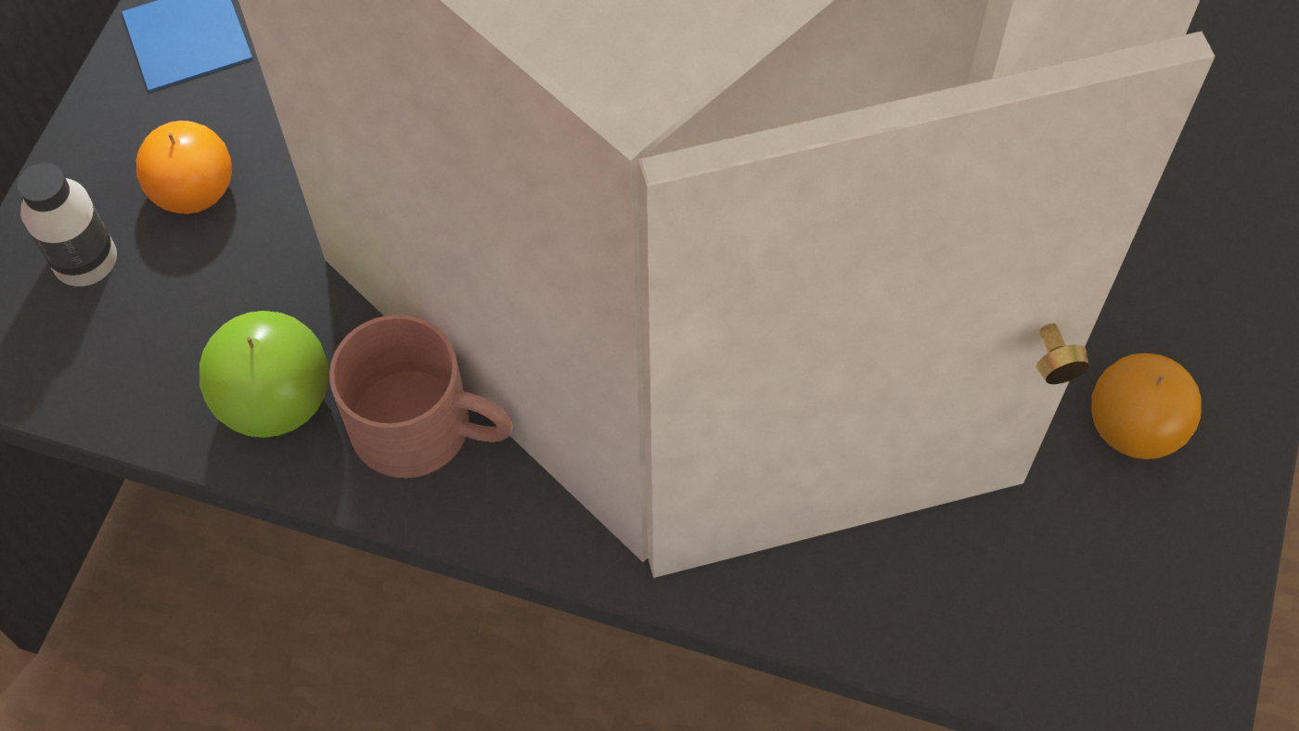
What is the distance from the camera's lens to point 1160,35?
1.139 m

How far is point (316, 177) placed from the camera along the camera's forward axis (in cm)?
109.5

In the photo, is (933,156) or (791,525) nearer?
(933,156)

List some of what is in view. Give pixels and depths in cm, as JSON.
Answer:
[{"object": "tile", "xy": [185, 39], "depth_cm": 131.0}, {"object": "bottle", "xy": [65, 225], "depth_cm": 115.3}]

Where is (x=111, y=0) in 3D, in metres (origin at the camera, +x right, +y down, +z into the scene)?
(-0.472, -0.320, 1.528)

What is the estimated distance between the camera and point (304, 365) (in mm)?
1112

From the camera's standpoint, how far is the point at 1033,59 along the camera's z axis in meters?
0.973

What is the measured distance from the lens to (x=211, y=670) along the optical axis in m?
1.724

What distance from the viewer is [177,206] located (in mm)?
1208

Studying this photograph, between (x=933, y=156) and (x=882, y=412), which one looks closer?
(x=933, y=156)

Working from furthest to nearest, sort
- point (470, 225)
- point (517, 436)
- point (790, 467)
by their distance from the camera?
point (517, 436) → point (790, 467) → point (470, 225)

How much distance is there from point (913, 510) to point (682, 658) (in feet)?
2.122

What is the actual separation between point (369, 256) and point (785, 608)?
0.349 metres

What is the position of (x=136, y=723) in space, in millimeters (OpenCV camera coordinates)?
(-501, 349, 1700)

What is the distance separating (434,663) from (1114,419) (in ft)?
2.762

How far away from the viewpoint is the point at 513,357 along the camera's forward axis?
103.0 cm

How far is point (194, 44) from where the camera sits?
4.289 feet

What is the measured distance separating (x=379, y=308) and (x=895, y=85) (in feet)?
1.303
